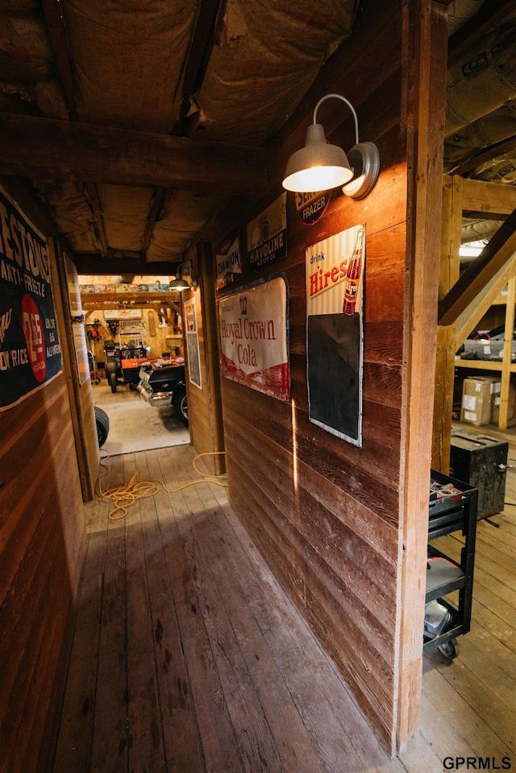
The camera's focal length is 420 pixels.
Give me the depth of the dark chalkboard panel at (334,373). Give it in feet. Roughly is fine. 5 feet
Looking at this photo, what's the depth of the vintage metal advertising sign at (335,332)? Give it in feet. Roughly is fine. 5 feet
What's the as-the-crow-flies distance from the wooden support post at (447,332) to the dark chalkboard panel at (334,373)? Give it in feet. Roughly is fine. 4 feet
How much distance separates the camera from the wooden support post at (447,332)? Give it in feet. Roughly is fine. 7 feet
Work out how far pixel (158,138) is from the vintage metal advertising sign at (335,332). Give it in feet. Roughly is fine. 3 feet
Estimate the distance between the camera and pixel (158,138). Give it in feet. Roughly is fine. 5 feet
